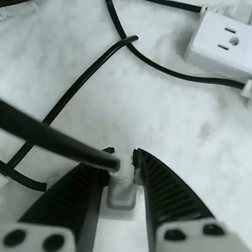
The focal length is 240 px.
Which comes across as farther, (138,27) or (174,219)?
(138,27)

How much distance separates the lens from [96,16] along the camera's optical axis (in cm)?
16.0

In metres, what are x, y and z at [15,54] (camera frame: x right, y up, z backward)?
(-0.074, 0.048, -0.162)

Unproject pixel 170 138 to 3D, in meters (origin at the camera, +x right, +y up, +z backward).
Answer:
(0.028, -0.008, -0.145)

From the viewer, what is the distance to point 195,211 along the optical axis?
0.087 meters

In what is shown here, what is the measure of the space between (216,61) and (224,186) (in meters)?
0.074

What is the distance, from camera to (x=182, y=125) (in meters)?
0.145

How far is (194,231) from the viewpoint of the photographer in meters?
0.076

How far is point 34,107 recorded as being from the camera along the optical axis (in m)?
0.156

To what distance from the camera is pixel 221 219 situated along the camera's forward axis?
136 mm

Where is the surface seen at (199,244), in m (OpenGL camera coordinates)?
(0.022, -0.036, -0.071)

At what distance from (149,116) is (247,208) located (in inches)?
3.08

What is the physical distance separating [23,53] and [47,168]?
0.078m

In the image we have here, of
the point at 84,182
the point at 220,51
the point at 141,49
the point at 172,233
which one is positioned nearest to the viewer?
the point at 172,233

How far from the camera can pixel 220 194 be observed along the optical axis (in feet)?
0.451

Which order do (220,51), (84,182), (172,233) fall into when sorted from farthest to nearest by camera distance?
(220,51)
(84,182)
(172,233)

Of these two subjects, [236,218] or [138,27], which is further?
[138,27]

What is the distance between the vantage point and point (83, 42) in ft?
0.521

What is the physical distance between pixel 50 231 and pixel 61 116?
0.292 feet

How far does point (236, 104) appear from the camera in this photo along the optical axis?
0.143m

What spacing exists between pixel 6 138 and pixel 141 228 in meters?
0.101

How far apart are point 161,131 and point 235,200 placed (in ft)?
0.194
